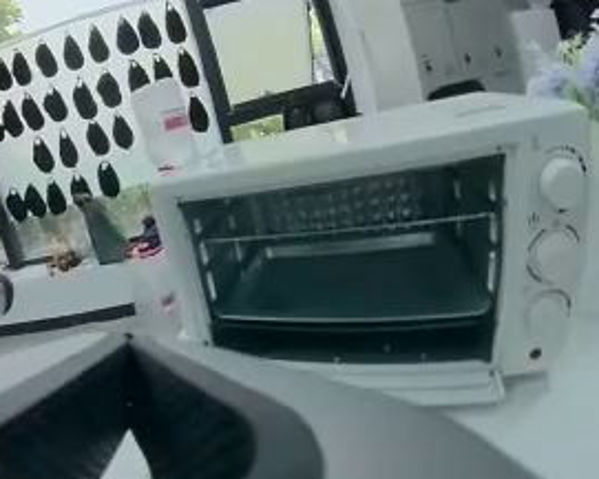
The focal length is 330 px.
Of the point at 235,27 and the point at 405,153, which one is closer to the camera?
the point at 405,153

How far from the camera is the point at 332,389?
9.4cm

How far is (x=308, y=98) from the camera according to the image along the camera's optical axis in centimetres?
171.6

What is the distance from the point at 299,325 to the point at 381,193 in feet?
0.86

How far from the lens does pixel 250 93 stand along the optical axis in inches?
85.63

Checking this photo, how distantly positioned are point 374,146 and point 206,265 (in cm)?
23.7

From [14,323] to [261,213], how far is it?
2.13 meters

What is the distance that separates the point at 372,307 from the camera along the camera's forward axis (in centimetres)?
41.3

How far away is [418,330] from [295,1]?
2447 mm

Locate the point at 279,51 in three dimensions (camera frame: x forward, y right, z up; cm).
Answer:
(218.6, -5.4, 128.9)

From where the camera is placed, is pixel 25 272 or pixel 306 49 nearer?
pixel 25 272

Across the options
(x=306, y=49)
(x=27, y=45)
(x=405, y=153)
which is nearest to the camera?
(x=405, y=153)

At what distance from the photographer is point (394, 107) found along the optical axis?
2.02 meters

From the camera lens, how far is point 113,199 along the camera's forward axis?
2.00 meters

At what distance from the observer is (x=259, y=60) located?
2.14 metres

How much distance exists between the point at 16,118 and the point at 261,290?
7.316ft

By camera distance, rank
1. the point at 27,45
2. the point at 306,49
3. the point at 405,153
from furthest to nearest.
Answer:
the point at 306,49 → the point at 27,45 → the point at 405,153

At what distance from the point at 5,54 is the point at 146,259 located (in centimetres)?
175.6

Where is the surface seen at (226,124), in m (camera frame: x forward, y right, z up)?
(2.077, -0.435, 0.740)

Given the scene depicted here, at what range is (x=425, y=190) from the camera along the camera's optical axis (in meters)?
0.55

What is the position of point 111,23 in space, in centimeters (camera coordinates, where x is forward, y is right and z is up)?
(164.8, -111.1, 143.1)

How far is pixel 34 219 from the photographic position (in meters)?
1.81

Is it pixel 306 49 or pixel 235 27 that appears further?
pixel 306 49
